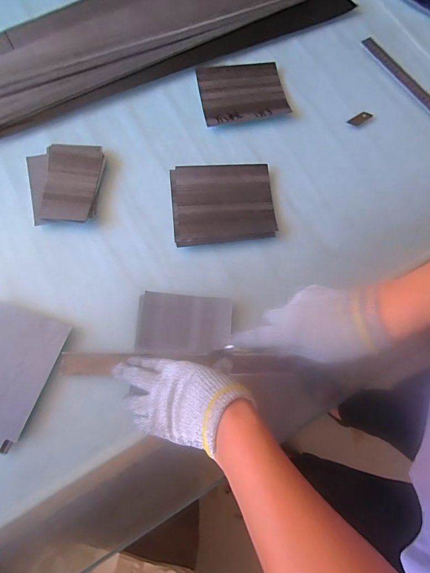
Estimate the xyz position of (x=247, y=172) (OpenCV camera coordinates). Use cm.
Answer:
(5.0, -17.7, 49.3)

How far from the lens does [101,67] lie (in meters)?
0.55

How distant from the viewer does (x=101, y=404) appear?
39.9cm

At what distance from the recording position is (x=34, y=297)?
0.44 meters

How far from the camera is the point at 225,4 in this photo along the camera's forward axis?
0.60m

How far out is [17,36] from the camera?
22.10 inches

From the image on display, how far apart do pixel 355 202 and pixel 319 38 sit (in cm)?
34.7

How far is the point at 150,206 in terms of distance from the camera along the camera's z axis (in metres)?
0.49

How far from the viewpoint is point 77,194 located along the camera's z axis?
0.47m

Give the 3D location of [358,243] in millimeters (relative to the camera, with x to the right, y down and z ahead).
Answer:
(217, -65, 480)

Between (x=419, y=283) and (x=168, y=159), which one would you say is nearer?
(x=419, y=283)

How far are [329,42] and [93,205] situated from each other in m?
0.54

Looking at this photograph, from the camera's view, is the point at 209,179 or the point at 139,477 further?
the point at 209,179

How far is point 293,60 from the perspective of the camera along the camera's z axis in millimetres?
573

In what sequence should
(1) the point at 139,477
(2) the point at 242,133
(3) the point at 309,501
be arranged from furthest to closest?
(2) the point at 242,133 → (1) the point at 139,477 → (3) the point at 309,501

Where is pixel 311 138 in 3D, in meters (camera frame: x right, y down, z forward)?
(0.160, -0.246, 0.527)

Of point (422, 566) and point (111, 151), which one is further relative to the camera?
point (111, 151)

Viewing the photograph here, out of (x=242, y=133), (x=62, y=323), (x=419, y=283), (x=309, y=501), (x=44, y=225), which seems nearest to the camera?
(x=309, y=501)

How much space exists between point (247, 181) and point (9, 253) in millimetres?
369

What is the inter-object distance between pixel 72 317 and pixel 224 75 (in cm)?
47.4

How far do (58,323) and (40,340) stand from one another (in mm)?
30

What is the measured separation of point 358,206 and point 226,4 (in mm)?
468

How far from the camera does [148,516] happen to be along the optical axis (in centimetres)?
37.4
